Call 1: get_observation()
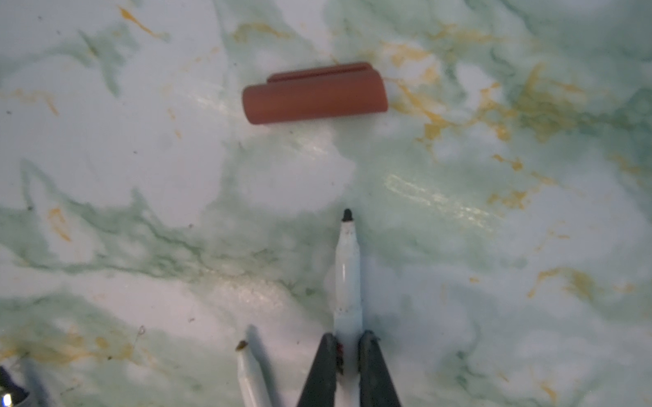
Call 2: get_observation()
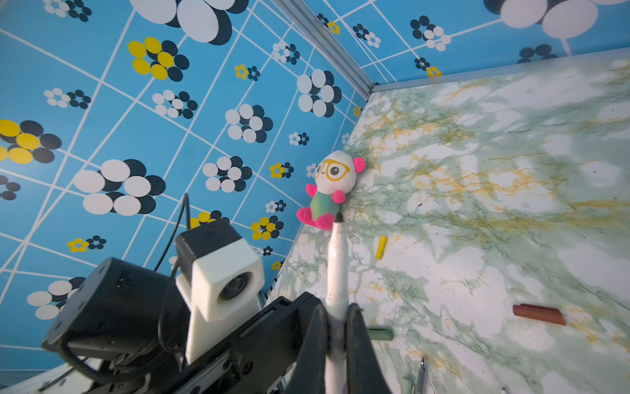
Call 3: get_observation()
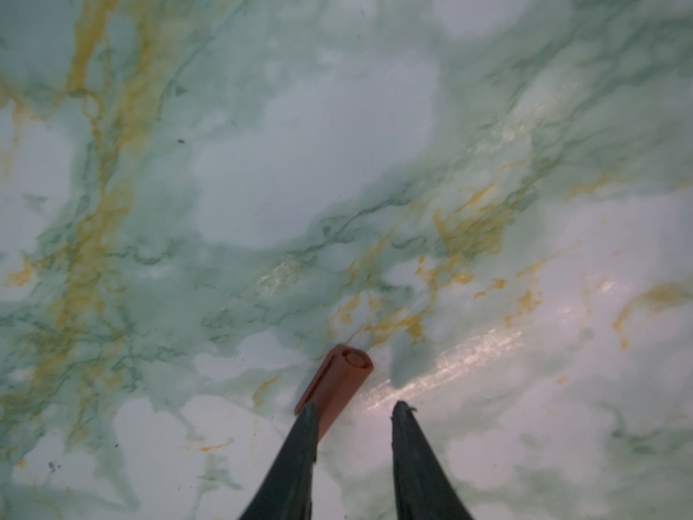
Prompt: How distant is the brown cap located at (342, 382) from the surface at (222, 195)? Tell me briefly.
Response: It's about 7.0 cm.

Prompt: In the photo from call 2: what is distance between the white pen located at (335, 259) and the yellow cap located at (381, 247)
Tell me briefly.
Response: The distance is about 34.9 cm.

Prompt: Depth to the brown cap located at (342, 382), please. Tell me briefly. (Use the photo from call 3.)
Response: I'd estimate 9.8 cm.

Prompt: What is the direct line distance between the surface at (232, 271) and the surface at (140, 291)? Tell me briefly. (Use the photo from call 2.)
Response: About 11.9 cm.

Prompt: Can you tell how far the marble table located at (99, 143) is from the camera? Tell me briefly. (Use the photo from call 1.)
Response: 9.8 cm, roughly.

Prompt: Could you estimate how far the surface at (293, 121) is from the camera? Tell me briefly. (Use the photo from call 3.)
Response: Depth: 8.5 cm.

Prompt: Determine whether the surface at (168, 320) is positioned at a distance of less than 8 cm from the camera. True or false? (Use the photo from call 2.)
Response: False

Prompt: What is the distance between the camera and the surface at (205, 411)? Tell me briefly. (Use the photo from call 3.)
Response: Roughly 12.1 cm from the viewpoint.

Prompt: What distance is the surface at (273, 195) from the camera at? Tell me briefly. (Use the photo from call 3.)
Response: 9.2 cm from the camera.

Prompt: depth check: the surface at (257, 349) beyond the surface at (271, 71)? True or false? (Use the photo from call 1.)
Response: True

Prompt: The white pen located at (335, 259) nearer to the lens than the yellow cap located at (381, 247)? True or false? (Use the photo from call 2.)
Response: True

